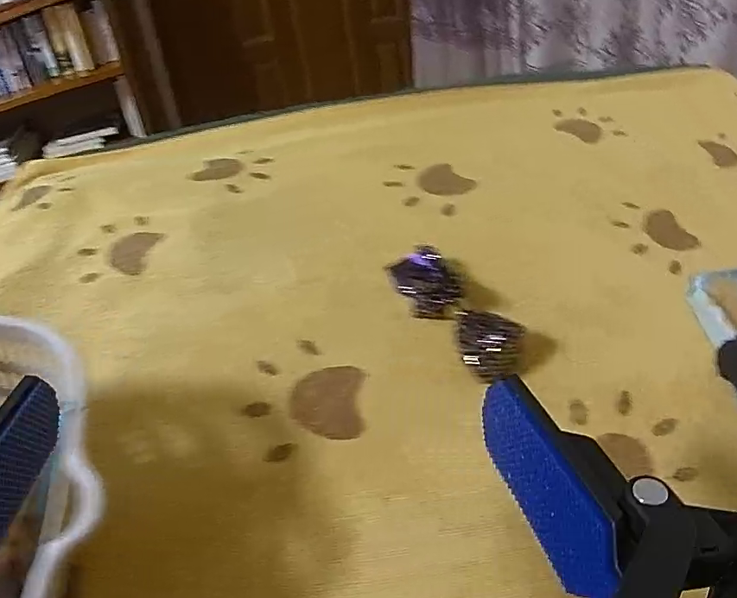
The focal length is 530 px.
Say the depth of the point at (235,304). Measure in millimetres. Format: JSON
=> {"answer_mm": 299}
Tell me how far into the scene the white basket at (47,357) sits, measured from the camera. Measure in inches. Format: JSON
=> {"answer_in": 7.7}
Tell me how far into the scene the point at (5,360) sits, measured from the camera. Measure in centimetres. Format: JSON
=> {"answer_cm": 19.9}
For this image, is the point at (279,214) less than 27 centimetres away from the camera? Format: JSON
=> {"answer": false}
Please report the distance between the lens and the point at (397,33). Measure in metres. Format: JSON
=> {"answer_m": 1.553}
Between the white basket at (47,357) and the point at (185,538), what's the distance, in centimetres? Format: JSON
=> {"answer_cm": 9.8}
